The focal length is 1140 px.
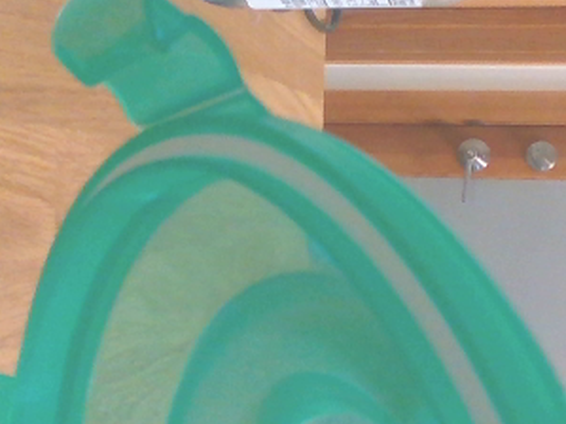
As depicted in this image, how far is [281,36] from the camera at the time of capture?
74.9 cm

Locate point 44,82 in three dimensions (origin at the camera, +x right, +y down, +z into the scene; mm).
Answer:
(-89, -49, 435)

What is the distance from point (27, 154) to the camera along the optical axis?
42.8cm

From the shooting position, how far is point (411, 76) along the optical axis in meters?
2.199

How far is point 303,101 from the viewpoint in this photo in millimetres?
806

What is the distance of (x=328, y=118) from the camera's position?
2.386 m

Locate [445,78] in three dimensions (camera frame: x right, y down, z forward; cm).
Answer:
(31.3, -25.7, 219.1)

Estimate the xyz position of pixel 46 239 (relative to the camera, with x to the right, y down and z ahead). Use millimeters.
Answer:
(-90, 10, 444)

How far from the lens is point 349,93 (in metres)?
2.368

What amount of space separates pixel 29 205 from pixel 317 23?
428 millimetres

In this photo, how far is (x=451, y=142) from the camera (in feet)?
7.685

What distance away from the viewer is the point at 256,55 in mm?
696

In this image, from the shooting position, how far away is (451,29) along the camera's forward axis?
2.065 m
